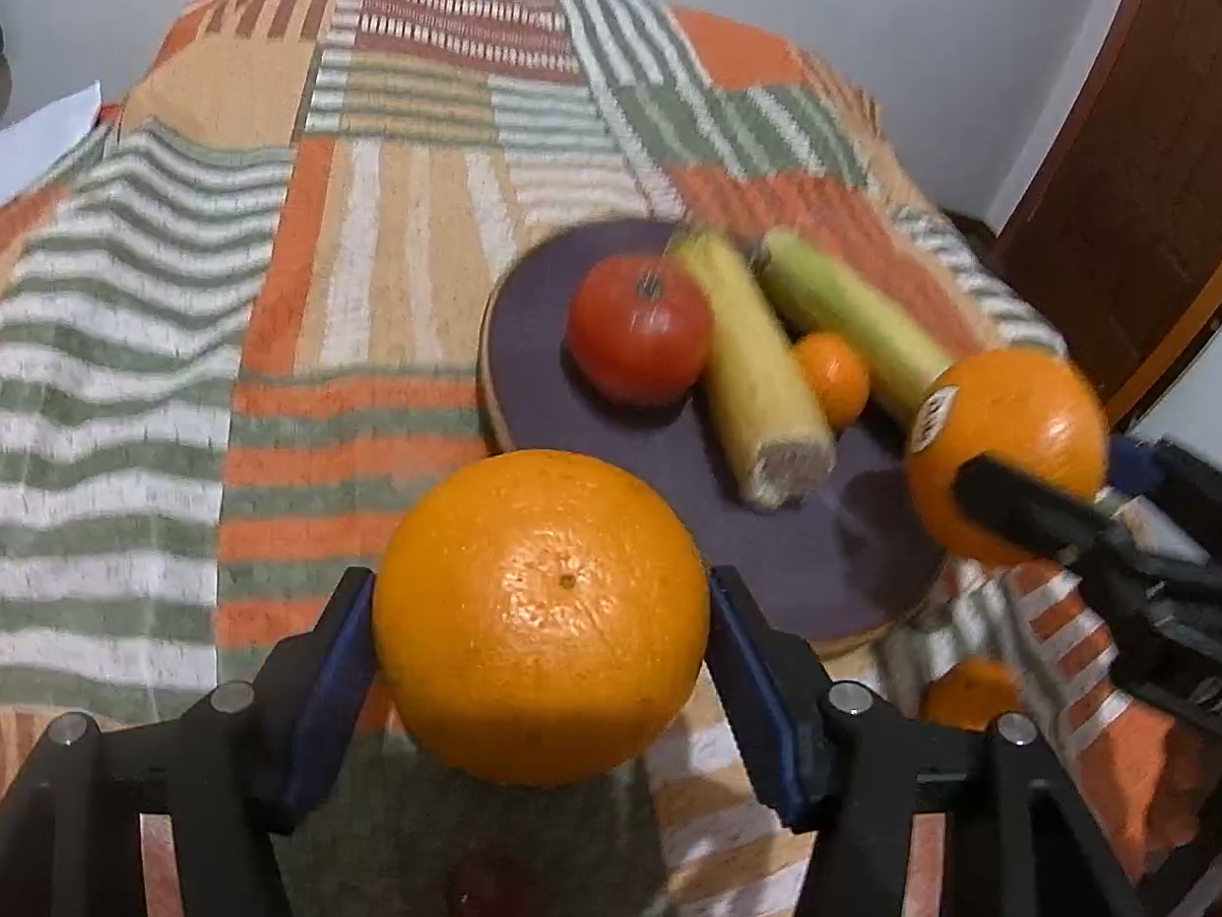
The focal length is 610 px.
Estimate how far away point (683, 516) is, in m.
0.188
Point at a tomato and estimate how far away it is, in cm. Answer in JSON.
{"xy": [637, 328], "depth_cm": 17.7}
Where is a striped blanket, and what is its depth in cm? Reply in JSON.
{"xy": [81, 400], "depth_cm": 16.2}
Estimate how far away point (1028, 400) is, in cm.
12.5
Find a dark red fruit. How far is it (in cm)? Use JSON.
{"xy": [492, 912], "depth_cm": 10.0}
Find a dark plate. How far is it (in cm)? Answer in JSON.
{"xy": [534, 380], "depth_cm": 19.2}
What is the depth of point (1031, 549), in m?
0.106
